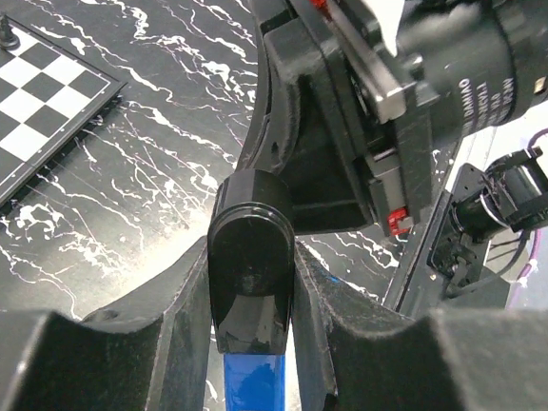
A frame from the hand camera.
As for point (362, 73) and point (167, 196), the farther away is point (167, 196).
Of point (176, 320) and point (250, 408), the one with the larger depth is point (250, 408).
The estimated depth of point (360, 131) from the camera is 123 mm.
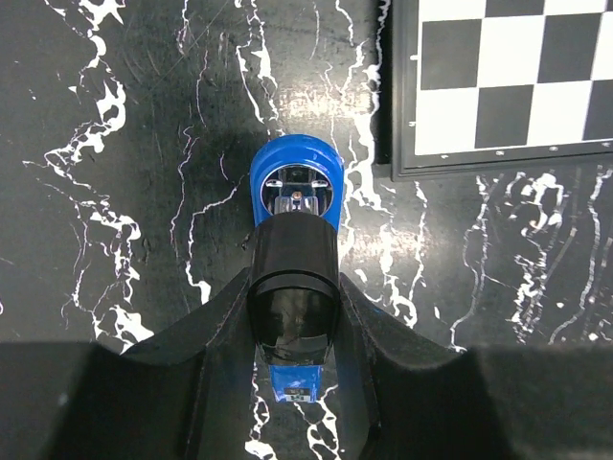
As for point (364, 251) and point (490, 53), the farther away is point (364, 251).
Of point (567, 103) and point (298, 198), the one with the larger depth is point (567, 103).
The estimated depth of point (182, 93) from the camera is 218 mm.
